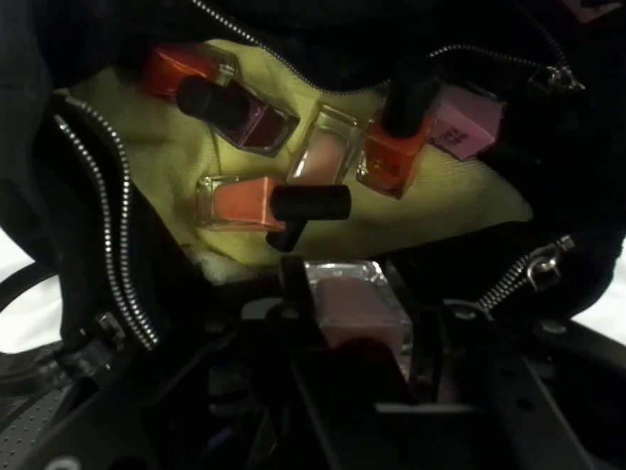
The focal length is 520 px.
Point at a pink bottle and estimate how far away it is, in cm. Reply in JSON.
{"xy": [465, 111], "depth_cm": 24.9}
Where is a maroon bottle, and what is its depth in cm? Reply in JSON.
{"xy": [252, 120], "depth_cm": 24.3}
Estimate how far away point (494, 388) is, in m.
0.093
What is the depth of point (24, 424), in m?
1.015
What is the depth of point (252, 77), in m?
0.273
